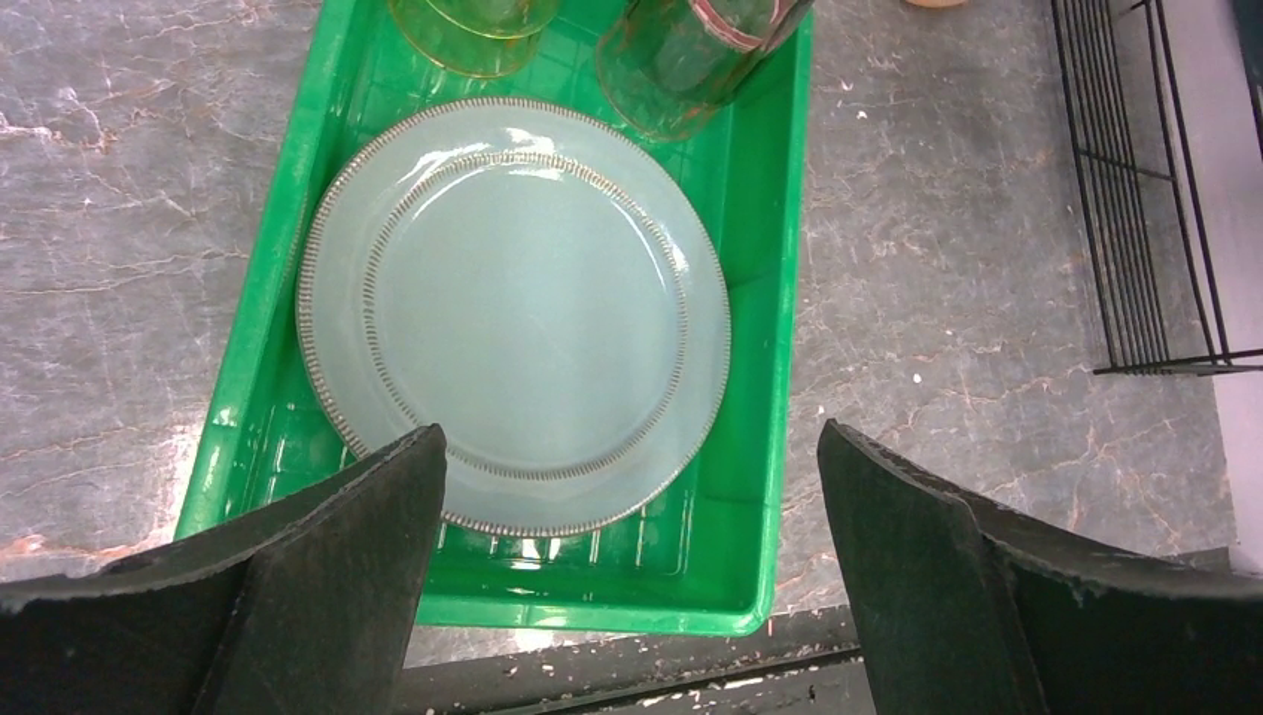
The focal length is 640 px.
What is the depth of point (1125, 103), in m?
0.665
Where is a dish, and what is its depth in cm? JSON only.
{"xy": [514, 298], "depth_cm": 32.5}
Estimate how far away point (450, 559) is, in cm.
30.1
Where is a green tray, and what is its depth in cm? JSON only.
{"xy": [672, 572], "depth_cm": 35.0}
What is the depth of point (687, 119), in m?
0.373
